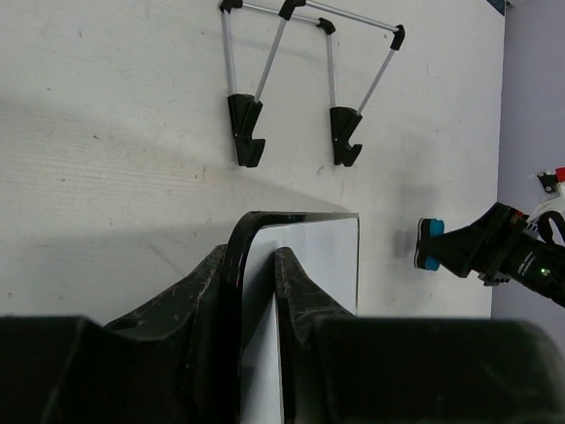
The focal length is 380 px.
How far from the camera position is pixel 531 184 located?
77.9 cm

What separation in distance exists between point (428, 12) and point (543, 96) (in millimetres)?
344

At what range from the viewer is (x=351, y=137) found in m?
0.50

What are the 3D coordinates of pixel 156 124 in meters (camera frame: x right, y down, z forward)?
(-0.113, -0.078, 0.336)

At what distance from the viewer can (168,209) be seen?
13.62 inches

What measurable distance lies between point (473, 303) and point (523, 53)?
52.6cm

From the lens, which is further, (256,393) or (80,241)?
(80,241)

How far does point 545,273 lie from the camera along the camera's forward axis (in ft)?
1.44

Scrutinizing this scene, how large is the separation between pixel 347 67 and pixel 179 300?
0.47 meters

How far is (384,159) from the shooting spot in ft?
1.79

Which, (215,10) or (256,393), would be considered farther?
(215,10)

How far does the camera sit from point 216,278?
108mm

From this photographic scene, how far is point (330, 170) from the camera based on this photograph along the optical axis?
477 millimetres

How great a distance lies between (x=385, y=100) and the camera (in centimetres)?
54.4

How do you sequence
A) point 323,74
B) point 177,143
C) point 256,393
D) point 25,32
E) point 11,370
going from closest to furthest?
point 11,370, point 256,393, point 25,32, point 177,143, point 323,74

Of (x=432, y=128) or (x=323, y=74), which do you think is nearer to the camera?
(x=323, y=74)

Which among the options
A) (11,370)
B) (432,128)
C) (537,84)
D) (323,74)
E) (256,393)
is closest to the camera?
(11,370)

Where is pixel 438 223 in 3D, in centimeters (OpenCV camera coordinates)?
(21.8, 1.6, 54.3)

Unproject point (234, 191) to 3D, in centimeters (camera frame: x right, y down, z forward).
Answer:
(-4.9, -2.1, 39.1)

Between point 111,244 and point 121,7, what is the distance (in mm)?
200

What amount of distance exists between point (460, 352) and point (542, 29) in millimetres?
983

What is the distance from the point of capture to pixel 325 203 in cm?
47.4

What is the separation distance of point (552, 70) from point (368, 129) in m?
0.51
